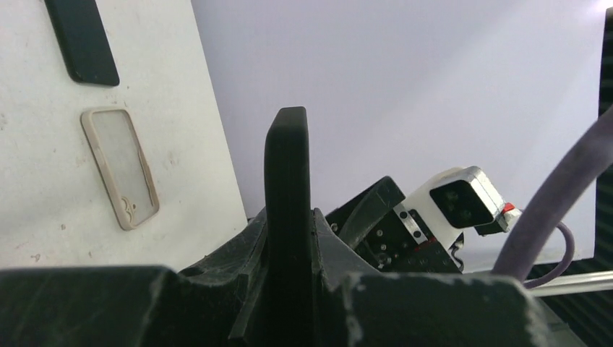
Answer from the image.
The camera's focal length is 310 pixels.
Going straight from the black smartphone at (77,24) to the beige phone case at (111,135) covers 130 mm.
